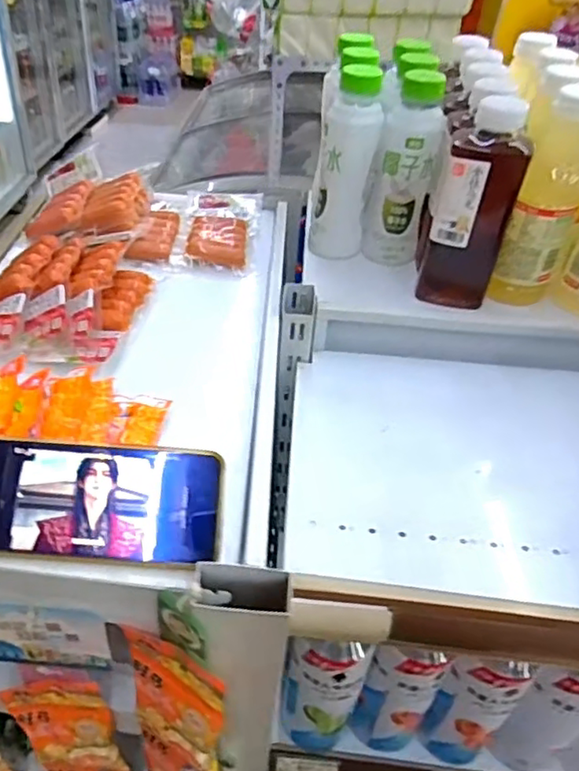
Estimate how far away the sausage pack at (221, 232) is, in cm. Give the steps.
Endpoints: (221, 193), (221, 269)
True span ≈ 9.1 cm
Apparent span = 269 − 193 = 76 px
Focal length ≈ 620 px
Depth = focal length × true span / apparent span = 620 × 9.1 / 76 = 74.2 cm
